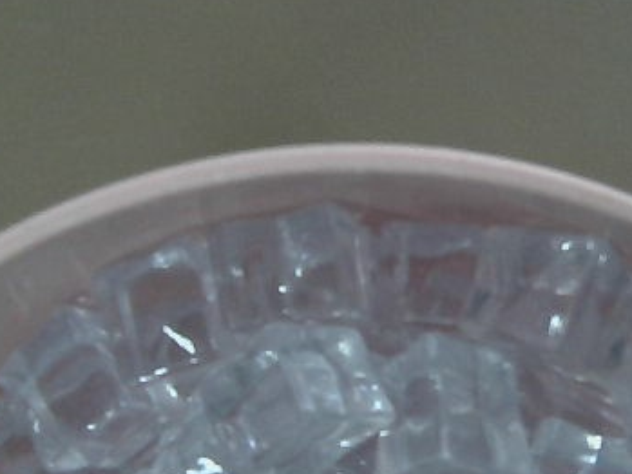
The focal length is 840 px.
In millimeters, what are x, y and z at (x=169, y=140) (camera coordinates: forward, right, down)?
(208, -35, -23)

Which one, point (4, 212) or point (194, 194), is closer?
point (194, 194)

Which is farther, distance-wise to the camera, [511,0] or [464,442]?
[511,0]

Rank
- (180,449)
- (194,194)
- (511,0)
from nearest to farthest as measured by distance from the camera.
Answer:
(194,194), (180,449), (511,0)

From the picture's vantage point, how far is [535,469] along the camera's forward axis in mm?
151

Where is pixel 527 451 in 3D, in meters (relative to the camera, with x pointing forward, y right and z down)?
(0.151, 0.039, 0.039)

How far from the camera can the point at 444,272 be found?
0.148 m

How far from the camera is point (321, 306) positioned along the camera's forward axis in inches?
5.93

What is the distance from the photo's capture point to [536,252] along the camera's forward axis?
14.1cm

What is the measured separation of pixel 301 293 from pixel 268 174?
25 mm

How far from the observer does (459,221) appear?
145 mm

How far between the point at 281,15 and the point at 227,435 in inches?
4.01

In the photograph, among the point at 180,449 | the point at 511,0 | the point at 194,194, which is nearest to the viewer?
the point at 194,194

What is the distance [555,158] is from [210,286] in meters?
0.097

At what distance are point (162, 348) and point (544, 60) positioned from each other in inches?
4.47

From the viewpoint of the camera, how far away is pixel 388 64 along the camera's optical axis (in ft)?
0.667

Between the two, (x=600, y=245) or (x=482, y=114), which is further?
(x=482, y=114)

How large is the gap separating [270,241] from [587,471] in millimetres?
72

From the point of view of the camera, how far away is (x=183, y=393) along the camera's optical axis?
15.7cm

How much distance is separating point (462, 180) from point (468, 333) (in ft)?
0.095

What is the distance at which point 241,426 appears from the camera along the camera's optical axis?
15.4 centimetres

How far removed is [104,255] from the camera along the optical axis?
0.142 meters

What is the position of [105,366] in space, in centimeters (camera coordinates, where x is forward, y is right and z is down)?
(15.6, -3.8, 2.4)
